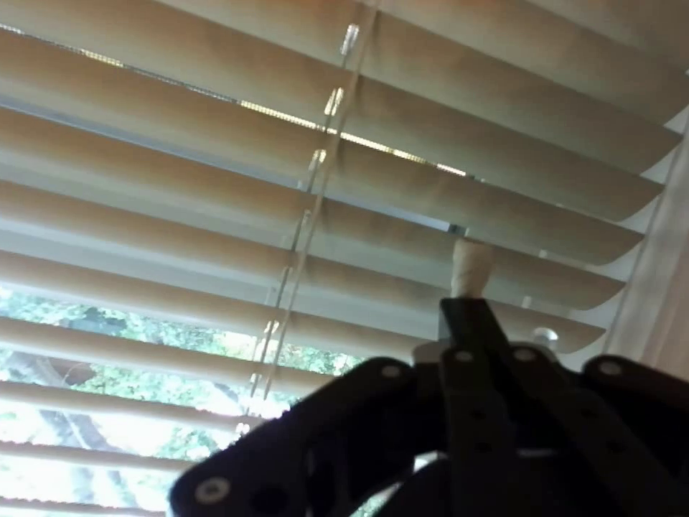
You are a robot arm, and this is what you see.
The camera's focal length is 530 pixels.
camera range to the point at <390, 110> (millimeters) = 172
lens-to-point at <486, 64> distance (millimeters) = 172
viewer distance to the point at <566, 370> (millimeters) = 126
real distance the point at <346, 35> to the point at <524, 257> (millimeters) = 102
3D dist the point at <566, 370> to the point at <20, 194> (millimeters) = 164
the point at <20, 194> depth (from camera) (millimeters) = 166
